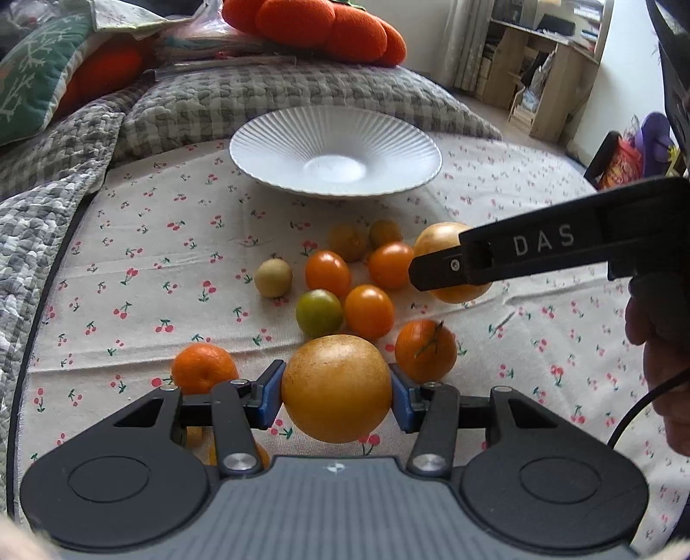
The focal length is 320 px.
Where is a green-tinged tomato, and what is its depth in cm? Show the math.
Location: (319, 312)
Edge pixels: (296, 318), (342, 307)
Size in pixels = √((342 − 296)² + (318 − 307)²) = 47 px
Actual size ≈ 2.9 cm
Distance = focal length × actual size ÷ size in pixels = 320 × 2.9 ÷ 47 = 19.7 cm
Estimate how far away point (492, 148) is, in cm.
43.2
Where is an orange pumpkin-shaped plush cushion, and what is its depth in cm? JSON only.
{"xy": [319, 26], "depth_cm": 37.3}
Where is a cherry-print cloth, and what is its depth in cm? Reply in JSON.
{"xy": [129, 241], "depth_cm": 25.0}
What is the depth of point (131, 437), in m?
0.06
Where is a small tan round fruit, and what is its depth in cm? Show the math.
Location: (273, 278)
Edge pixels: (265, 260), (283, 296)
Size in pixels = √((283 − 265)² + (296 − 260)²) = 40 px
Actual size ≈ 2.7 cm
Distance = focal length × actual size ÷ size in pixels = 320 × 2.7 ÷ 40 = 21.6 cm
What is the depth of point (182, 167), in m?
0.32
